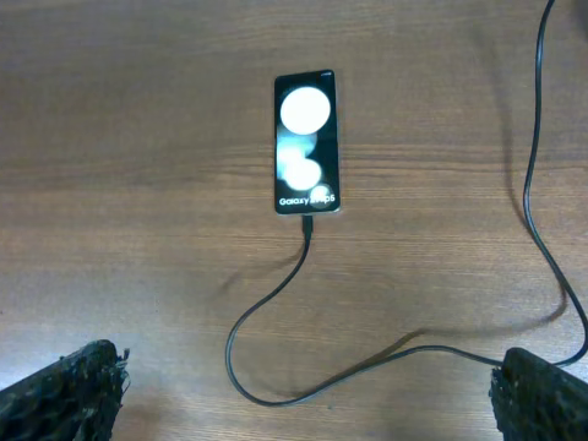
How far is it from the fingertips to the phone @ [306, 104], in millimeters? 391 mm.
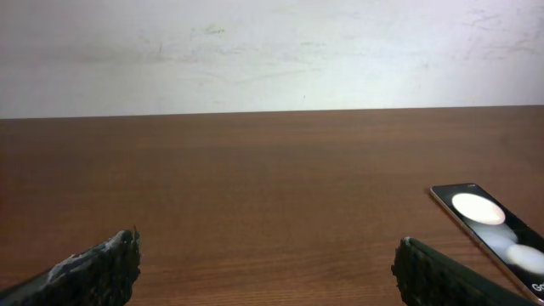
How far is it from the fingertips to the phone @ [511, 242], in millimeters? 341 mm.
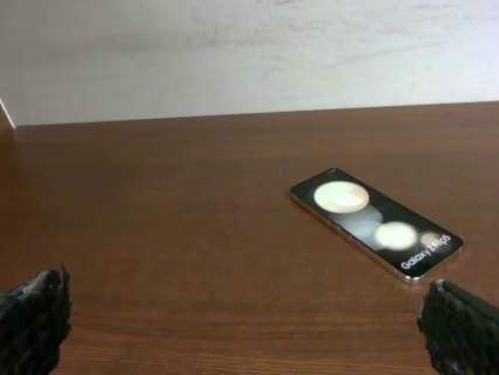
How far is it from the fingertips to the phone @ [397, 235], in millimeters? 282 mm.
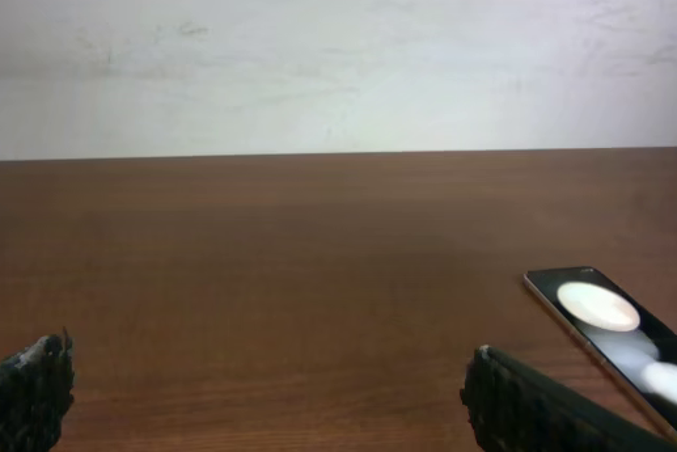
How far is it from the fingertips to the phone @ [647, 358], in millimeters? 342 mm.
